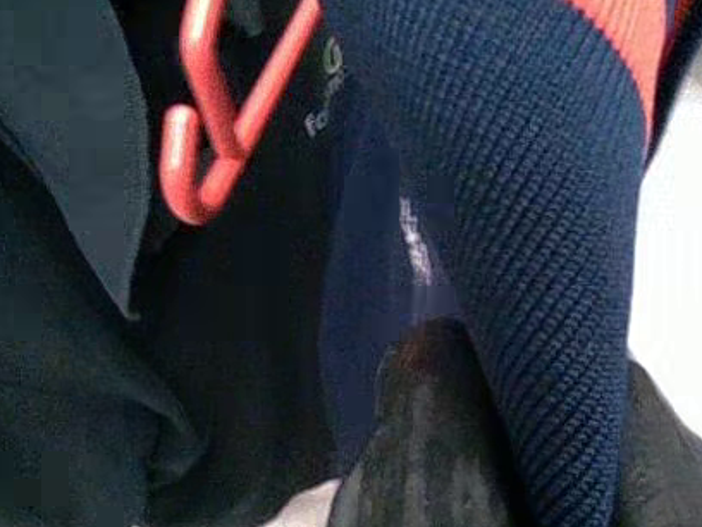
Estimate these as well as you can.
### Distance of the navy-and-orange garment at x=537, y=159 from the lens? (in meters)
0.058 m

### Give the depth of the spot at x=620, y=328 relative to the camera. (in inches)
2.3 in

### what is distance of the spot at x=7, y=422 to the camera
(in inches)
12.5 in

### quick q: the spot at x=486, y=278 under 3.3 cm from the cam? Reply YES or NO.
NO

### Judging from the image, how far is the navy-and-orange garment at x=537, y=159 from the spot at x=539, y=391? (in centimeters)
2.0 cm

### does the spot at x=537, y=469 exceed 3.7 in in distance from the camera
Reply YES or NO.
NO

